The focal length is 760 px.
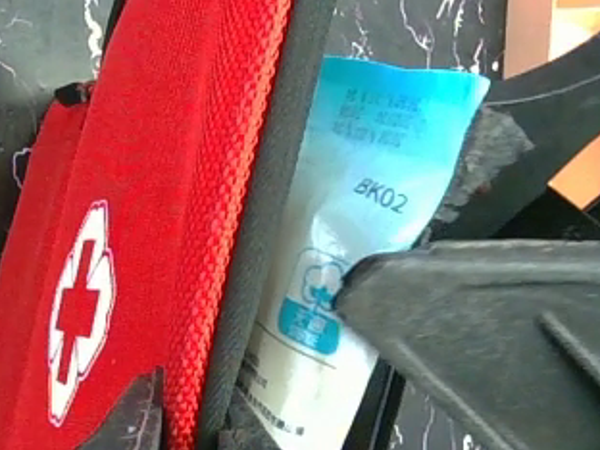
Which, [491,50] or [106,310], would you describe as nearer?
[106,310]

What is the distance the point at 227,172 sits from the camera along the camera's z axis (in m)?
0.122

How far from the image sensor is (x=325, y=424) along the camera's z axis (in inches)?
5.81

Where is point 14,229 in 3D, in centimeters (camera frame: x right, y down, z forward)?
(-14.6, 0.2, 37.3)

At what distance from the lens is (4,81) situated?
1.314ft

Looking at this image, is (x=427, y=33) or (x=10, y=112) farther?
(x=427, y=33)

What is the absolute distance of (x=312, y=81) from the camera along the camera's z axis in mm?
125

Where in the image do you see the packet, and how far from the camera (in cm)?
[368, 212], 14.8 cm

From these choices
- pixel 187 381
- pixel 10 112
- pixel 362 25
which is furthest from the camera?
pixel 362 25

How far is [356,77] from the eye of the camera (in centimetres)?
15.8

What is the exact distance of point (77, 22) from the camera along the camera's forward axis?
42.3 centimetres

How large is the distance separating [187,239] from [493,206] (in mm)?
113

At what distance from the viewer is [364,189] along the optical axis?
0.150 m

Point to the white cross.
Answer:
(81, 310)

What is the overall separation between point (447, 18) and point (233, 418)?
50.6 cm

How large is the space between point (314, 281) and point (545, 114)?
9.2cm

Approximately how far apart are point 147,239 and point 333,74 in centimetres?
5.2

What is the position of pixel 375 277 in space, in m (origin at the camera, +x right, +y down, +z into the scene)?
(0.012, 0.009, 0.125)

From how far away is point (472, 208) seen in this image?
0.211 meters
